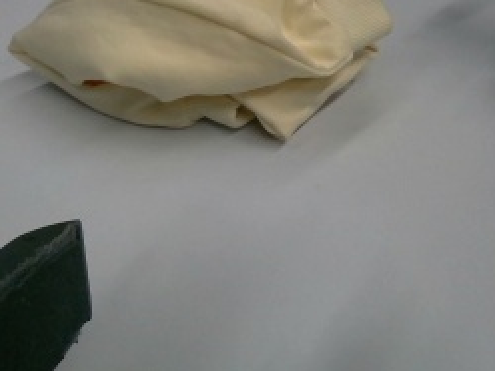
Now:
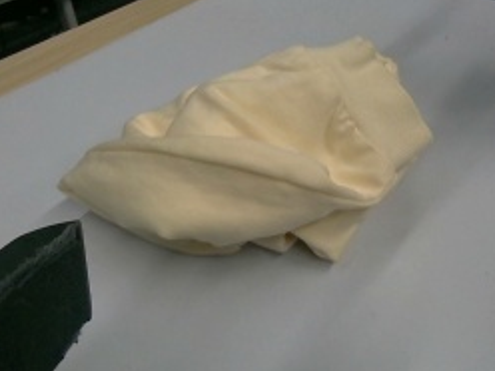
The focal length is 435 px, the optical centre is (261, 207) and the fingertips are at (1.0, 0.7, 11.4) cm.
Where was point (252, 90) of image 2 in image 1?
out of view
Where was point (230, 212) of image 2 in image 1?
[177, 58]
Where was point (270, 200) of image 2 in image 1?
[219, 50]
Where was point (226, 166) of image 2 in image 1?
[175, 8]
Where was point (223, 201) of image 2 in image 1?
[171, 46]
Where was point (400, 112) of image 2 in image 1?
out of view
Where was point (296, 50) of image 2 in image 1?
out of view
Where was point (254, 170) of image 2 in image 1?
[203, 14]
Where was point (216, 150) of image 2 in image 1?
out of view
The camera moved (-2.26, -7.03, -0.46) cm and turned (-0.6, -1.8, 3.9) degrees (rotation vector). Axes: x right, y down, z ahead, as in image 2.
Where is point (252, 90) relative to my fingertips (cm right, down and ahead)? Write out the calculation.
Match in image 1: out of view, so can't triangulate
Estimated depth ~ 22.8 cm
Right of the camera = (x - centre x) * depth / focal length = (252 - 261) * 22.8 / 435 = -0.5 cm
Down from the camera = (y - centre y) * depth / focal length = (90 - 207) * 22.8 / 435 = -6.1 cm
Offset = (right, down, depth) - fingertips = (-0.5, -6.1, 22.8) - (1.0, 0.7, 11.4) = (-1.5, -6.8, 11.4) cm
Between the fingers? no
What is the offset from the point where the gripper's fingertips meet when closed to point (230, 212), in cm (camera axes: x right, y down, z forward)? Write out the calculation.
Match in image 1: (177, 58)
Lens distortion: small
Corrected for the turn = (177, 58) rotated by (0.6, 1.8, -3.9) degrees = (181, 59)
Disparity in y = 59 - 212 = -153 px
Pixels from centre = 59 - 207 = -148 px
Depth = (focal length * move down - pixels from centre * move ahead) / disparity = (435 * (-7.03) - (-148) * (-0.46)) / (-153) = (-3058.05 - 68.08) / (-153) = -3126.13 / (-153) = 20.4 cm
Right of the camera = (x - centre x) * depth / focal length = (230 - 261) * 20.4 / 435 = -1.5 cm
Down from the camera = (y - centre y) * depth / focal length = (212 - 207) * 20.4 / 435 = 0.2 cm
Offset = (right, down, depth) - fingertips = (-1.5, 0.2, 20.4) - (1.0, 0.7, 11.4) = (-2.5, -0.5, 9.0) cm
Between the fingers? no
